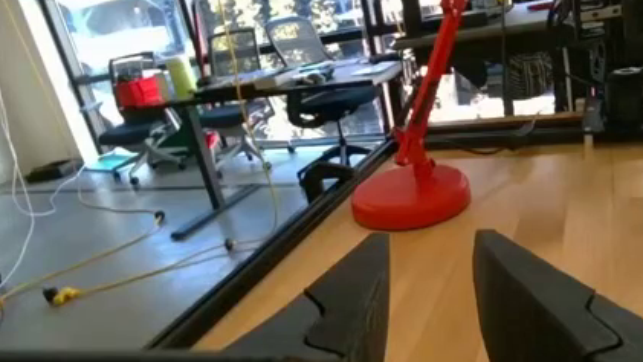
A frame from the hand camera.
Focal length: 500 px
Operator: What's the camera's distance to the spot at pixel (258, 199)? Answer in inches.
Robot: I'd say 118.0 inches.
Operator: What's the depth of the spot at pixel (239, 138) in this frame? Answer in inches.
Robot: About 135.1 inches from the camera.
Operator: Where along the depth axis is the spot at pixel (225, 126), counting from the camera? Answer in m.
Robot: The spot at pixel (225, 126) sits about 3.082 metres away.
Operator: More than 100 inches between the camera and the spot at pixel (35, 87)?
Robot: yep
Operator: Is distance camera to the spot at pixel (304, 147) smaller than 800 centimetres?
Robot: yep
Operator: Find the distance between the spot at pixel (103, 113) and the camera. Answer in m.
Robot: Depth: 4.308 metres.
